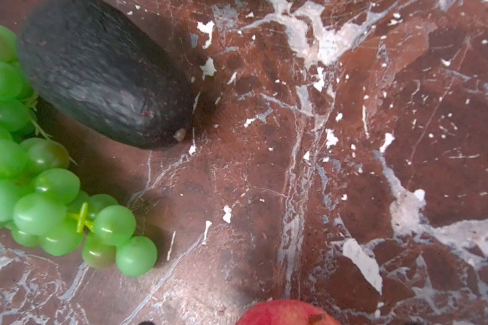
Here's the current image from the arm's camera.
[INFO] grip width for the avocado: 5 cm.
